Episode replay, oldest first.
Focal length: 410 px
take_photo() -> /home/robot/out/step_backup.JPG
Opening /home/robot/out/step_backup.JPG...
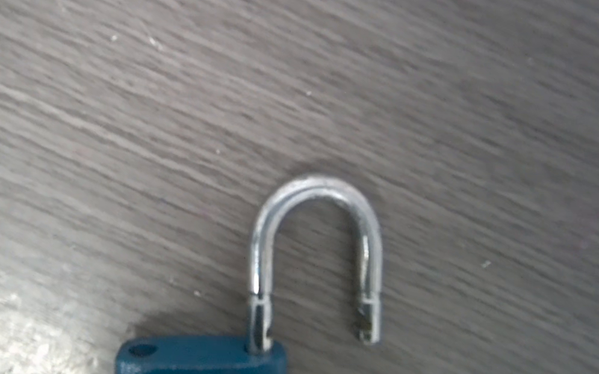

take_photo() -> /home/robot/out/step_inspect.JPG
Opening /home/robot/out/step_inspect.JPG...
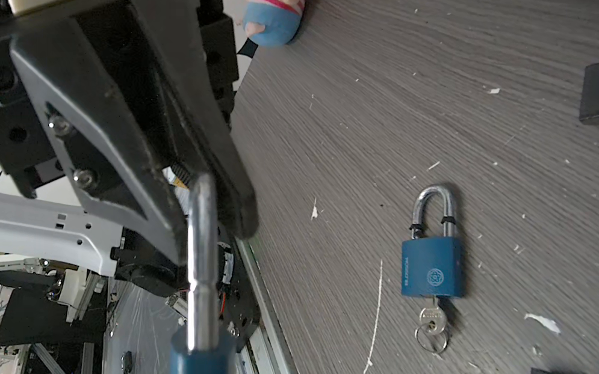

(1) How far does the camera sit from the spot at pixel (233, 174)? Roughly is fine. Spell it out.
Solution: Ten centimetres.
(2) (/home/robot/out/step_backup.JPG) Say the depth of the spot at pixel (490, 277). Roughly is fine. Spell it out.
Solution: Eleven centimetres.
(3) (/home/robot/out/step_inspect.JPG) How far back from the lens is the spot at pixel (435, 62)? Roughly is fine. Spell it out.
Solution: Thirty-five centimetres.
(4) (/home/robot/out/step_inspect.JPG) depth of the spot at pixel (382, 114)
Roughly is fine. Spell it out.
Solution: Thirty-eight centimetres.
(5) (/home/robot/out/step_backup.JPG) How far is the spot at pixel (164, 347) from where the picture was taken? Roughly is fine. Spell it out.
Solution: Nine centimetres.
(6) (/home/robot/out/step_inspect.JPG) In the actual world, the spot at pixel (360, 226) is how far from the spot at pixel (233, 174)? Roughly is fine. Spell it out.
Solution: Twenty-seven centimetres.
